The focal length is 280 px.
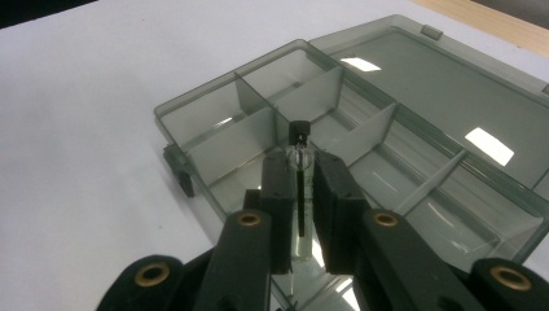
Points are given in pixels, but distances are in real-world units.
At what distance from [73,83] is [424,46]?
1.133 feet

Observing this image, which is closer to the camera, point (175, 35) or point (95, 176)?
point (95, 176)

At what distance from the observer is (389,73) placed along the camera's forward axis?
0.258m

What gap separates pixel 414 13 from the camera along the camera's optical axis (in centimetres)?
31.6

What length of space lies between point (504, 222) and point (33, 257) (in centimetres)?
29.4

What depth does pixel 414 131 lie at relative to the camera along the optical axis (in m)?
0.179

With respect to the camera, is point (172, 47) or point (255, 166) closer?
point (255, 166)

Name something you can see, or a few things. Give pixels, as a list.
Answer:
- divider [255,103]
- small black screw [298,132]

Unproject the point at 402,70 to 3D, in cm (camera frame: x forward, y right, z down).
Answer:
(26.0, 11.9, -7.8)

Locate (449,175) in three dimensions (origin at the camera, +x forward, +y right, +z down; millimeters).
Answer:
(173, 109, 13)

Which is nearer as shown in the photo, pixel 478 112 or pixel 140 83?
pixel 478 112

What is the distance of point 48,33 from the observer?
321 mm

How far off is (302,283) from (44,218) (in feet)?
0.576

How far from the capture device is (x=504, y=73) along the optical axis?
0.251m

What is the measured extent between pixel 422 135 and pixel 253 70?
12.6cm

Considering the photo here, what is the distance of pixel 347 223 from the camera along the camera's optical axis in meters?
0.074

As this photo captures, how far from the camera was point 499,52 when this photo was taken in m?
0.269

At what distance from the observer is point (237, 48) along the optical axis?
29.0cm
